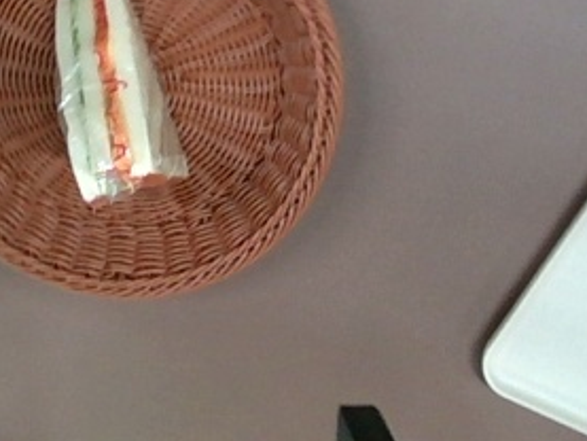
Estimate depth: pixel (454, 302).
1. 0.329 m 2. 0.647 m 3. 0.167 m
2.

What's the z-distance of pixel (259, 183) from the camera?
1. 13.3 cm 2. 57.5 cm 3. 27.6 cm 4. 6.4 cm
2.

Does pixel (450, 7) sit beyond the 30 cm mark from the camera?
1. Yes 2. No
1.

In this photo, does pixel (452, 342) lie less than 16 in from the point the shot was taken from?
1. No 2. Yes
1.

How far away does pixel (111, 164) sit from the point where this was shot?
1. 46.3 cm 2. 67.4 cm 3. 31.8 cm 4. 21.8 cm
1.

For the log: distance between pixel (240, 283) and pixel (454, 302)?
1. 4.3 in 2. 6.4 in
2.

